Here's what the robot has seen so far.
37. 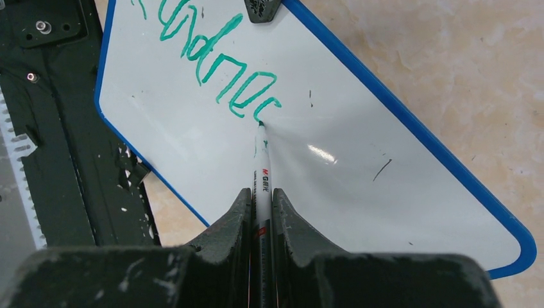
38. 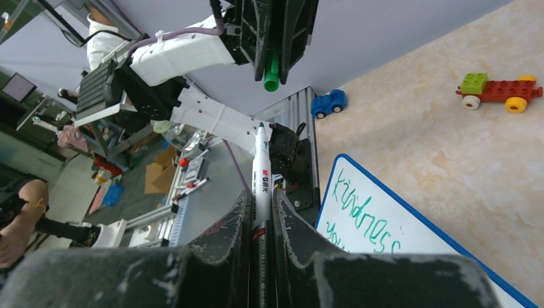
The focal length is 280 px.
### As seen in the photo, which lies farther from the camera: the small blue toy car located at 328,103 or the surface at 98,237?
the surface at 98,237

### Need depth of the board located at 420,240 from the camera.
305 millimeters

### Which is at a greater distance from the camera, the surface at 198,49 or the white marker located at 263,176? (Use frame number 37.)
the surface at 198,49

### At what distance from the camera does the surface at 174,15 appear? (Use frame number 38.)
694 millimeters

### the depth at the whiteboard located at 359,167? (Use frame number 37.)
166 millimeters

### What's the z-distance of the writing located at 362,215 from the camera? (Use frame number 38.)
392 millimeters

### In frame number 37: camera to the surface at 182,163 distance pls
250 millimeters

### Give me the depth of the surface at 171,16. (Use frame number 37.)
184 millimeters

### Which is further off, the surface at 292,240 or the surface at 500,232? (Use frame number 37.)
the surface at 500,232

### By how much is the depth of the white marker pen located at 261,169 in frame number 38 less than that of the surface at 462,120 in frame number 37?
156 millimeters

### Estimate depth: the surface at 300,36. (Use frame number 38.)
228 millimeters

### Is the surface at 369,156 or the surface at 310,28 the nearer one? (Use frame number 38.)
the surface at 310,28

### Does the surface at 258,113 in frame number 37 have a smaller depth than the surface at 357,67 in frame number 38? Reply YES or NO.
YES

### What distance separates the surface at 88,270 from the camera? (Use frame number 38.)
33 millimeters

